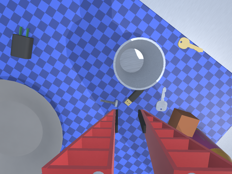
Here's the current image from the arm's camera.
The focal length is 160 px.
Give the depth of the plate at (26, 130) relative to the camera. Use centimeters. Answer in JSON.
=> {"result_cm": 35.7}
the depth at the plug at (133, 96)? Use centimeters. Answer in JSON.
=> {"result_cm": 34.2}
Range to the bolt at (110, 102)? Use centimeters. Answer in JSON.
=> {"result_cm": 34.2}
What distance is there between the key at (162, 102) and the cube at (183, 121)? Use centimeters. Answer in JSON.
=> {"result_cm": 5.8}
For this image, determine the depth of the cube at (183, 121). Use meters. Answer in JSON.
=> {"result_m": 0.325}
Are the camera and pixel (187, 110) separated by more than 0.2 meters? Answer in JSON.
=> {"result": true}
